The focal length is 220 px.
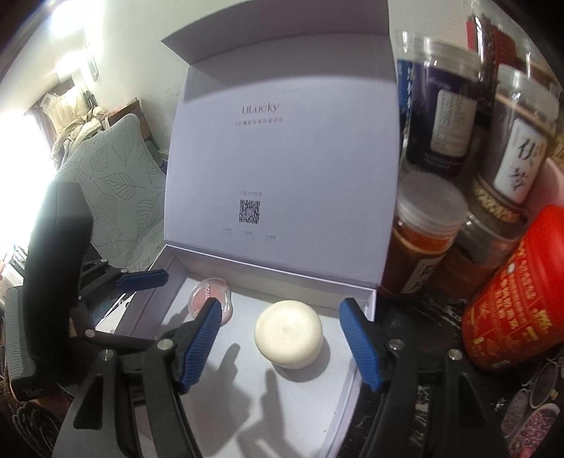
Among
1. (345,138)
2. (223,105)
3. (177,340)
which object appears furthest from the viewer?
(223,105)

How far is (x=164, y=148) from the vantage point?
851mm

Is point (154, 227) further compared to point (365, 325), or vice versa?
point (154, 227)

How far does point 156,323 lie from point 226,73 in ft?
0.95

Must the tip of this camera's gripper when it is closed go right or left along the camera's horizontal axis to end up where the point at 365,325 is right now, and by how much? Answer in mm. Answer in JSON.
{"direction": "right", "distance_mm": 37}

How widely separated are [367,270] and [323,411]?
12.8 centimetres

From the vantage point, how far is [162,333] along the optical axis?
213 millimetres

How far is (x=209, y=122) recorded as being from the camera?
17.8 cm

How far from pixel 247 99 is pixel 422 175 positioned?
6.37 inches

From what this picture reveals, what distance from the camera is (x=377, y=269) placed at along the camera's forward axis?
149 mm

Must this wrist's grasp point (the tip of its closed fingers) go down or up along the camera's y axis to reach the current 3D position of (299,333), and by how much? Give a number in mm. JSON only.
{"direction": "down", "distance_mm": 29}

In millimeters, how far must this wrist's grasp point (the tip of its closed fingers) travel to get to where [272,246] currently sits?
58

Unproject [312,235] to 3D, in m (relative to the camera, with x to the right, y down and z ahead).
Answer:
(0.024, -0.006, 0.162)

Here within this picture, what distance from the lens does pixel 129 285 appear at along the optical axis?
15.3 centimetres

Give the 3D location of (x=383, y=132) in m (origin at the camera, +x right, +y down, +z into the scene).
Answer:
(0.074, -0.079, 0.128)

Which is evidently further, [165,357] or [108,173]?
[108,173]

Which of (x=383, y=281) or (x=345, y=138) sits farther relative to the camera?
(x=383, y=281)

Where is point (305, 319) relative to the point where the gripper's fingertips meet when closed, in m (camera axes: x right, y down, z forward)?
(0.018, 0.020, 0.025)

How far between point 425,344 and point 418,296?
0.176 ft

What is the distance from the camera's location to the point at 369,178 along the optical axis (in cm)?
13.9

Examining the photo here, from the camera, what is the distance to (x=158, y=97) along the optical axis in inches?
22.62

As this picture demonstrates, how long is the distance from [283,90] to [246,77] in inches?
1.80

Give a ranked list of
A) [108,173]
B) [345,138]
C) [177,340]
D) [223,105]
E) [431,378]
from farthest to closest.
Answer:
[108,173], [223,105], [345,138], [177,340], [431,378]

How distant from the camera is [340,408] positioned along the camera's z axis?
0.434 ft

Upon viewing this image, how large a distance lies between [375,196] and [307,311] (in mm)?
99

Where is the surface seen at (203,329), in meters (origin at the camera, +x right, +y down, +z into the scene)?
(-0.033, 0.037, 0.085)

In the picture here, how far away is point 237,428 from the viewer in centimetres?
14.2
